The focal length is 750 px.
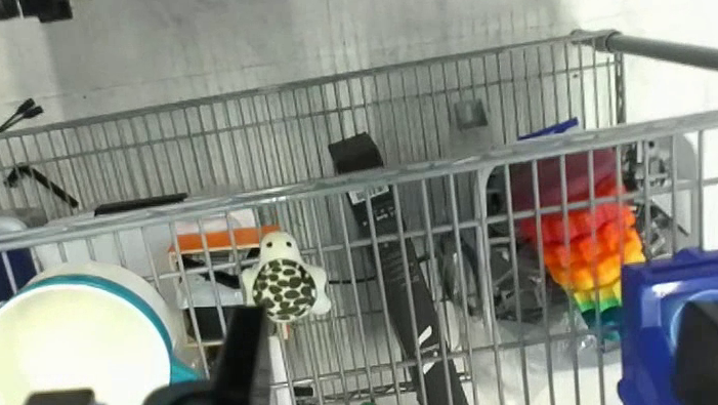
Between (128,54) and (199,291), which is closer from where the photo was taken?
(199,291)

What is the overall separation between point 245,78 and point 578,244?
58.1 centimetres

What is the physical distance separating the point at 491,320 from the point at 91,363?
64.8cm

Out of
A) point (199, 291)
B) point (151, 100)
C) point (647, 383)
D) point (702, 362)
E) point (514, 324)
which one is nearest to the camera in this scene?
point (702, 362)

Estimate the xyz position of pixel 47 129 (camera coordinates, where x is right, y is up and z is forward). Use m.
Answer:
(-0.487, 0.113, 1.174)

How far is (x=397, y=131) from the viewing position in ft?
3.831

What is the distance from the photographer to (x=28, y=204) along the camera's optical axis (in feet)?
4.008

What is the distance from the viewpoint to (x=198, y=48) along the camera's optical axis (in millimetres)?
1183

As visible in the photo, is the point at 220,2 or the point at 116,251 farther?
the point at 220,2

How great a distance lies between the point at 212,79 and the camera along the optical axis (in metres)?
1.196

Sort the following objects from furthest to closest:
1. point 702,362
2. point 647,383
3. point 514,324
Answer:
point 514,324
point 647,383
point 702,362

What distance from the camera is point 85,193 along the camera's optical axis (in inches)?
47.38

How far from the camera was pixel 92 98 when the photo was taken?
1.190m

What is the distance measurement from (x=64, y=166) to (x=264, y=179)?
0.324 metres

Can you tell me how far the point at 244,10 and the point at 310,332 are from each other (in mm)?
530

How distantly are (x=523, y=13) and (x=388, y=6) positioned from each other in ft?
0.694

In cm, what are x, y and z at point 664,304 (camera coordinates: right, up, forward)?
(19.8, -6.6, 49.0)

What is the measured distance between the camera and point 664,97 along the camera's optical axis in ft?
4.067

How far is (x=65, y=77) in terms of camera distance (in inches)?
46.42

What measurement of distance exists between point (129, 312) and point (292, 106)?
686 mm

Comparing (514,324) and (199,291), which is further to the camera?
(514,324)

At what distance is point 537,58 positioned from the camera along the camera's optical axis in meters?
1.167

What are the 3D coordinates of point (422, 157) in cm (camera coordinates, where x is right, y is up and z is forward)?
(9.7, 6.9, 116.7)
